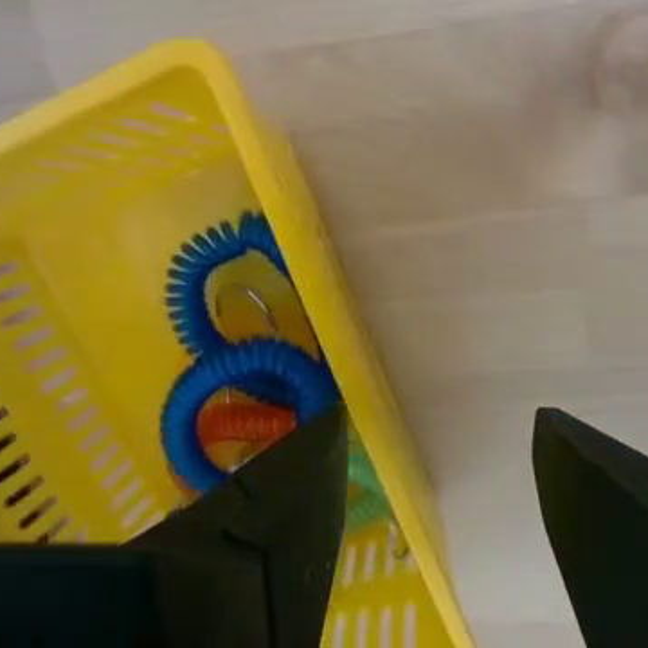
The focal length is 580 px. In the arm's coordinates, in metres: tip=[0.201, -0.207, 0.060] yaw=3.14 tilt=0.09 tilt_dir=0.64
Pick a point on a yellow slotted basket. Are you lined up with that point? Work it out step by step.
Yellow slotted basket: pixel (36, 308)
Spot straight below the gripper: (432, 306)
Gap right in the picture ≈ -0.123 m
Gap up in the picture ≈ -0.003 m
Picture right, in the arm's axes = (cos(yaw), sin(yaw)) = (cos(3.14), sin(3.14)) = (-1.000, 0.002)
Picture up, in the arm's axes = (-sin(yaw), cos(yaw)) = (-0.002, -1.000)
Move = gap right × picture right + gap up × picture up = -0.123 × (-1.000, 0.002) + (-0.003) × (-0.002, -1.000) = (0.123, 0.003) m
New position = tip + move = (0.201, -0.207) + (0.123, 0.003) = (0.324, -0.204) m
Distance to move = √(0.123² + 0.003²) = 0.123 m
Lined up (within 0.02 m)? 0.123 ≥ 0.02, so no
